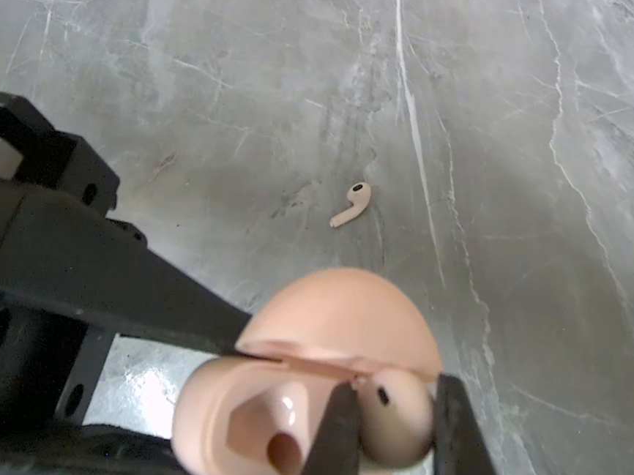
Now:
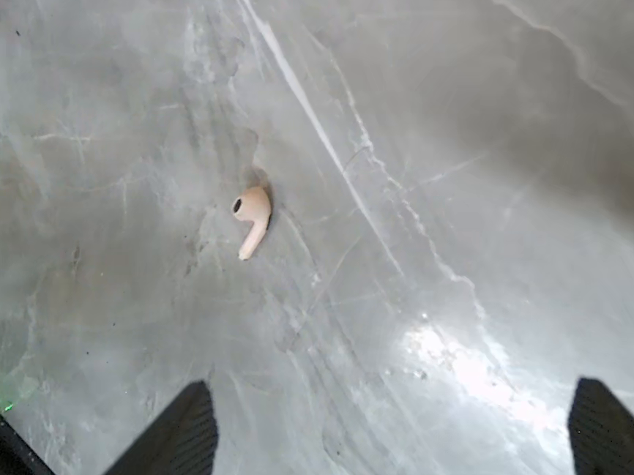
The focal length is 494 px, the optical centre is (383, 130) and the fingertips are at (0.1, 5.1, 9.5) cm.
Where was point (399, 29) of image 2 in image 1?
[496, 146]
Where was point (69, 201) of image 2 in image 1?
[183, 118]
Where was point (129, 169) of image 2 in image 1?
[256, 124]
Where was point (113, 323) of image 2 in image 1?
[177, 224]
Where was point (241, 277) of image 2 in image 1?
[319, 238]
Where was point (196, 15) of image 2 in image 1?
[363, 63]
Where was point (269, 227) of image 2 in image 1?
[361, 214]
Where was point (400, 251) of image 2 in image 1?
[448, 270]
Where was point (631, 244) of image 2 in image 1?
[585, 322]
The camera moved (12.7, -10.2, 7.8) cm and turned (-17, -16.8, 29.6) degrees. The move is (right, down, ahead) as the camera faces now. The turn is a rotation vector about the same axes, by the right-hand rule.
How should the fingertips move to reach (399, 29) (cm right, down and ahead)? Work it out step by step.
Same point in image 1: (496, 146)
Lens distortion: small
Without the rotation = (496, 146) rotated by (17, 16.8, -29.6) degrees = (620, -117)
Parallax in x = 620 - 399 = 221 px
Pixels from centre = 620 - 383 = 237 px
Depth = (focal length * move right - pixels from centre * move ahead) / parallax = (494 * 12.7 - 237 * 7.8) / 221 = (6273.8 - 1848.6) / 221 = 4425.2 / 221 = 20.0 cm
Right of the camera ≈ 0.7 cm
Down from the camera ≈ -3.8 cm
Offset = (right, down, depth) - fingertips = (0.7, -3.8, 20.0) - (0.1, 5.1, 9.5) = (0.6, -8.9, 10.5) cm
Between the fingers? no
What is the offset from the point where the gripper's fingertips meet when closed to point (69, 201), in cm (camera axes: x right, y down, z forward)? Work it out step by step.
Same point in image 1: (183, 118)
Lens distortion: small
Without the rotation = (183, 118) rotated by (17, 16.8, -29.6) degrees = (312, 40)
Parallax in x = 312 - 69 = 243 px
Pixels from centre = 312 - 383 = -71 px
Depth = (focal length * move right - pixels from centre * move ahead) / parallax = (494 * 12.7 - (-71) * 7.8) / 243 = (6273.8 - (-553.8)) / 243 = 6827.6 / 243 = 28.1 cm
Right of the camera ≈ -17.9 cm
Down from the camera ≈ 3.8 cm
Offset = (right, down, depth) - fingertips = (-17.9, 3.8, 28.1) - (0.1, 5.1, 9.5) = (-18.0, -1.3, 18.6) cm
Between the fingers? no
